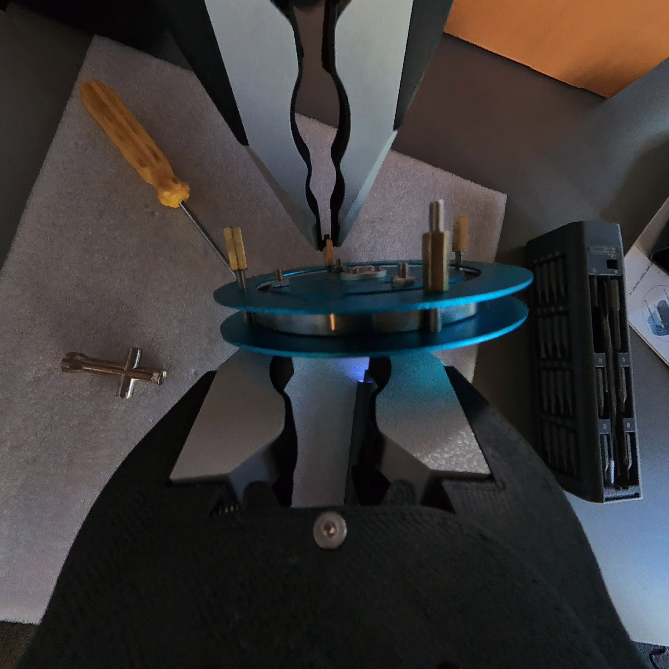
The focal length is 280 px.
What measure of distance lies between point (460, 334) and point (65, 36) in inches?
10.66

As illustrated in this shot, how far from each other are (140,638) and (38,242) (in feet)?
0.64

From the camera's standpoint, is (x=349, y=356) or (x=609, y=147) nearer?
(x=349, y=356)

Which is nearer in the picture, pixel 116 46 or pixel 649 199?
pixel 116 46

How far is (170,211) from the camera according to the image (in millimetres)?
164

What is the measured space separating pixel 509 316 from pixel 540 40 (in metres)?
0.26

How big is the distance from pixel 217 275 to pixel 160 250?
0.113 ft

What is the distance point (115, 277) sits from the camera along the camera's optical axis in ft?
0.51

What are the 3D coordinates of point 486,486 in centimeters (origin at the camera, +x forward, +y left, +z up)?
(6.1, -3.3, -3.3)

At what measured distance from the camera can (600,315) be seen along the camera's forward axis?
0.569 feet

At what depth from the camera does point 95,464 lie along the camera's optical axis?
14.8cm

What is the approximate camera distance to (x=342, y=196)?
0.437 feet

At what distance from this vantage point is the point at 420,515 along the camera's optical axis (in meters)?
0.05

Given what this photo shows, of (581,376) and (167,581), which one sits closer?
(167,581)

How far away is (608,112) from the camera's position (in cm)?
23.5

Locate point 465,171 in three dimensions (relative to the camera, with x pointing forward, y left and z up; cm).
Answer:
(20.6, -9.6, 11.9)

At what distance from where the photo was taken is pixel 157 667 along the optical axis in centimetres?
3.7

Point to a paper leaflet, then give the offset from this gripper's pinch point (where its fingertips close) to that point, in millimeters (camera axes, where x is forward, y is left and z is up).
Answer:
[651,315], offset (74, -258, 2)
